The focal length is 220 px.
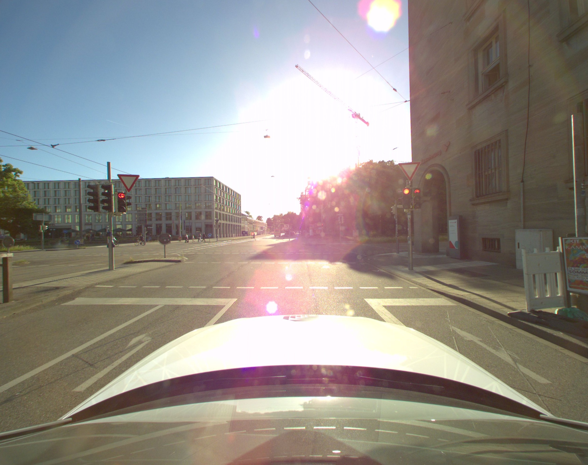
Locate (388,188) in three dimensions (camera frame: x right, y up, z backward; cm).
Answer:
(1765, 821, -4288)

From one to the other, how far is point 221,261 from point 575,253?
11990 millimetres

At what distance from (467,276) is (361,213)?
36.1 meters

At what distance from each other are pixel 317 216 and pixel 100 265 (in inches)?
1509

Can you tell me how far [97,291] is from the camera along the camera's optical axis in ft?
19.8

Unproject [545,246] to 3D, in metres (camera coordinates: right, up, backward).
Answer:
(4.14, -0.26, -3.68)

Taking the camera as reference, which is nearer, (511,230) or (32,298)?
(32,298)

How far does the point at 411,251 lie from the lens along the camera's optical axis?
1463 cm

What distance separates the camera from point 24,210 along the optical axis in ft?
122

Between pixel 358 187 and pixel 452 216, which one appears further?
pixel 358 187

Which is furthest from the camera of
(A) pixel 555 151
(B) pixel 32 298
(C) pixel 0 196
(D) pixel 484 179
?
(C) pixel 0 196

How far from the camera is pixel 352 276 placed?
780 cm

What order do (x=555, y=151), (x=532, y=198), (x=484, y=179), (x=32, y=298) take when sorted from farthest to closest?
1. (x=484, y=179)
2. (x=532, y=198)
3. (x=555, y=151)
4. (x=32, y=298)

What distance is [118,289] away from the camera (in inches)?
243

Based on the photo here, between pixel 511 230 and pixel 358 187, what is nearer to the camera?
pixel 511 230

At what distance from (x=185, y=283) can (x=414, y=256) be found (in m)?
11.2

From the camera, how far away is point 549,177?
6517mm

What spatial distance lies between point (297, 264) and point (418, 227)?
841 cm

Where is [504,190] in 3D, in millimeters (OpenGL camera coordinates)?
(7440, 1449, -7927)

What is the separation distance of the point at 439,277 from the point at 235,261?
30.4 ft

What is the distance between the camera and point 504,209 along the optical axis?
315 inches

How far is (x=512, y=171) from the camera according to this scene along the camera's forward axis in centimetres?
768

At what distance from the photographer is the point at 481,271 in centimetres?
721
